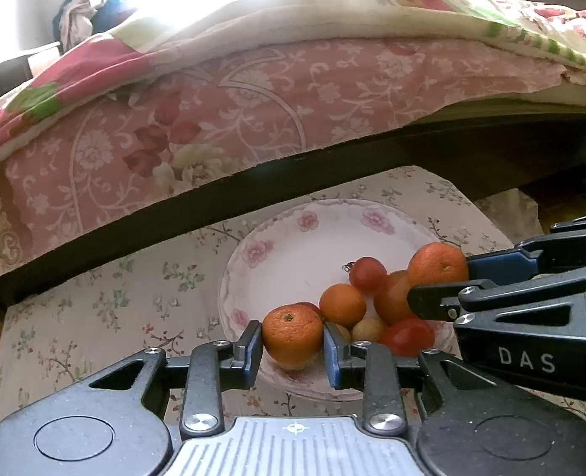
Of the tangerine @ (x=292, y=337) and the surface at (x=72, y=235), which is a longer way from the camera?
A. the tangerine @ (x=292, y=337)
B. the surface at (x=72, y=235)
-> B.
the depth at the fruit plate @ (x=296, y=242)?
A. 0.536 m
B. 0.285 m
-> B.
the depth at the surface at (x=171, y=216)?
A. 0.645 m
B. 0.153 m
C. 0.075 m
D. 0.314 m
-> D.
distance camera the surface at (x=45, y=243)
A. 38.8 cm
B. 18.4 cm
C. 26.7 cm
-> C.
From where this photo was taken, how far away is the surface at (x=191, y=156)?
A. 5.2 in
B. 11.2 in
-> B.
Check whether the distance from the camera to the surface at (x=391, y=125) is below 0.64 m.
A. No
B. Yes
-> B.
